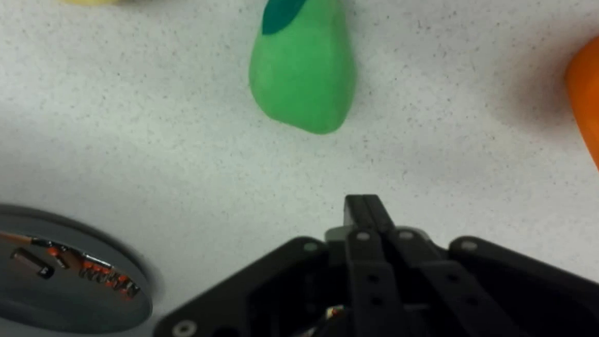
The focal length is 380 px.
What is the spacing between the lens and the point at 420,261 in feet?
0.36

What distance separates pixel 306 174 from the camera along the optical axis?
1.057ft

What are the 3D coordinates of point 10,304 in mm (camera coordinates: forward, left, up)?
(473, 370, -174)

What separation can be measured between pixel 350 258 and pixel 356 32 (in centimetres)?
16.4

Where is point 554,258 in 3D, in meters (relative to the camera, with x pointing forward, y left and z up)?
(0.391, -0.258, -0.092)

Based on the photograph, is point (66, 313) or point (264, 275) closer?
point (264, 275)

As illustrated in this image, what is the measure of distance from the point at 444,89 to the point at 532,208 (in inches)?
6.32

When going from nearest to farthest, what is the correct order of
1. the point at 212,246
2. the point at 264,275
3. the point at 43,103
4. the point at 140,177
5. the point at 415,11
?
the point at 264,275 → the point at 415,11 → the point at 43,103 → the point at 140,177 → the point at 212,246

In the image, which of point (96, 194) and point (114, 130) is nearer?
point (114, 130)

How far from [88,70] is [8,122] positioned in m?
0.10

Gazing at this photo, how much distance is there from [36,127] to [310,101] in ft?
0.76

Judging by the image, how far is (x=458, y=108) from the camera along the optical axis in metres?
0.27

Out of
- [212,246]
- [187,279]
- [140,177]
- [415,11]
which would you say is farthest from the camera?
[187,279]

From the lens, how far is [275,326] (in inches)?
4.26

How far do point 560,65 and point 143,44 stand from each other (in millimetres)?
265

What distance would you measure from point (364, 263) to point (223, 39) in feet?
0.61

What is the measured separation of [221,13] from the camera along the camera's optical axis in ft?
0.75

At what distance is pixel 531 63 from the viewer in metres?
0.24

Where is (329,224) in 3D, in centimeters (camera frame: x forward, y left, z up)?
(37.0, -2.9, -5.5)

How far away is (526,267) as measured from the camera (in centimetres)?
10.9

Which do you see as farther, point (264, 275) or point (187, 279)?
point (187, 279)

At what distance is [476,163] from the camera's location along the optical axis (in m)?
0.30

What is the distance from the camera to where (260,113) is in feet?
0.92
